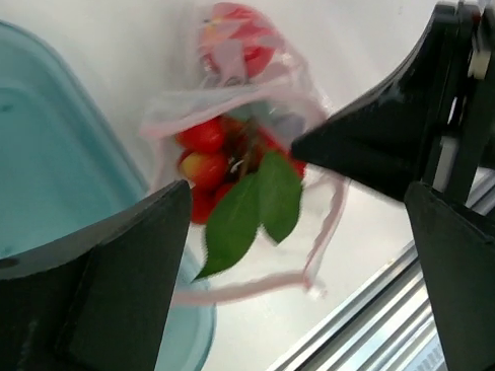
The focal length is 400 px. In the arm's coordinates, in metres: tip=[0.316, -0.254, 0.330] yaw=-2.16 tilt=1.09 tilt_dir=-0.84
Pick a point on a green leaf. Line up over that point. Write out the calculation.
Green leaf: pixel (279, 181)
Spot straight below the gripper: (174, 199)
Offset right in the picture ≈ 0.053 m
Offset up in the picture ≈ 0.014 m
Picture right, in the arm's axes = (cos(yaw), sin(yaw)) = (cos(-2.16), sin(-2.16)) = (-0.556, -0.831)
Picture up, in the arm's axes = (-sin(yaw), cos(yaw)) = (0.831, -0.556)
Move = offset right × picture right + offset up × picture up = 0.053 × (-0.556, -0.831) + 0.014 × (0.831, -0.556) = (-0.018, -0.052) m
Target = tip + move = (0.316, -0.254) + (-0.018, -0.052) = (0.298, -0.306) m
Length of the move = √((-0.018)² + (-0.052)²) = 0.055 m
Lined up to begin with (within 0.02 m)? 0.055 ≥ 0.02, so no
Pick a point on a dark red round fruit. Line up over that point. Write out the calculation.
Dark red round fruit: pixel (205, 138)
Spot straight below the gripper: (174, 199)
Offset right in the picture ≈ 0.004 m
Offset up in the picture ≈ 0.050 m
Picture right, in the arm's axes = (cos(yaw), sin(yaw)) = (cos(-2.16), sin(-2.16)) = (-0.556, -0.831)
Picture up, in the arm's axes = (-sin(yaw), cos(yaw)) = (0.831, -0.556)
Move = offset right × picture right + offset up × picture up = 0.004 × (-0.556, -0.831) + 0.050 × (0.831, -0.556) = (0.039, -0.031) m
Target = tip + move = (0.316, -0.254) + (0.039, -0.031) = (0.355, -0.285) m
Length of the move = √(0.039² + (-0.031)²) = 0.050 m
Lined up to begin with (within 0.02 m)? 0.050 ≥ 0.02, so no
